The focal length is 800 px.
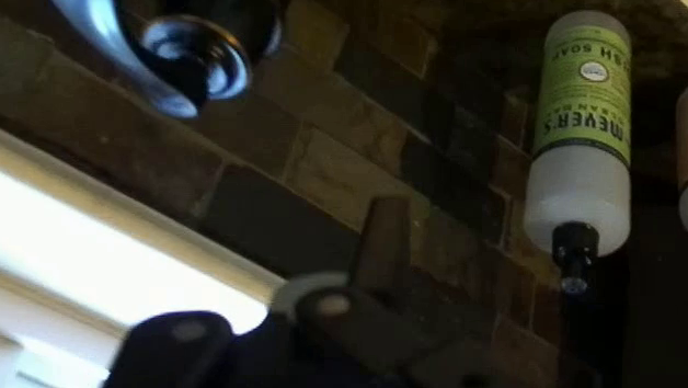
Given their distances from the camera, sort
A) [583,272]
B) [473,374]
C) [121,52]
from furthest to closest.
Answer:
[583,272] → [121,52] → [473,374]

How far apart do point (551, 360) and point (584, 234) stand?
12.7cm

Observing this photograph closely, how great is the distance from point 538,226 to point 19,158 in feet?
0.873

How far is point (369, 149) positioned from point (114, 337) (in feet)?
0.586

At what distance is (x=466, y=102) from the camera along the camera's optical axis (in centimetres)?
58.6

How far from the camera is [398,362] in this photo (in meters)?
0.097

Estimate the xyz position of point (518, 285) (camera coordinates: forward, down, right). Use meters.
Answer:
(0.542, 0.063, 0.119)

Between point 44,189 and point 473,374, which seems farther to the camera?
point 44,189

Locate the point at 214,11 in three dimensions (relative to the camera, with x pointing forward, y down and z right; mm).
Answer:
(335, -75, -52)

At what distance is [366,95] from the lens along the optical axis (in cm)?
53.0

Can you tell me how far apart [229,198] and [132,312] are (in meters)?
0.075

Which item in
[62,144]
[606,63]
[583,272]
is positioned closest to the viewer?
[62,144]

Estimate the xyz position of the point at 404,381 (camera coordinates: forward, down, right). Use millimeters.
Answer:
(93, 21, 7)

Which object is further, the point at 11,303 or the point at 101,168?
the point at 11,303

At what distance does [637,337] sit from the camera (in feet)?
1.693

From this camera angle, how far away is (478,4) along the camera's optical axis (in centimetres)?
56.5

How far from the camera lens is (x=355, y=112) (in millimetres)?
518

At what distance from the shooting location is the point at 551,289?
0.559m

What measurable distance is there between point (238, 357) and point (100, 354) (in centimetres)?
36.0

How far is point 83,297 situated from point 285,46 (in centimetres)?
18.5

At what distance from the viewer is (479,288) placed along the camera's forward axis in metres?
0.518

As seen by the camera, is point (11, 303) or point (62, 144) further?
point (11, 303)

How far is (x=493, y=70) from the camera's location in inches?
23.89
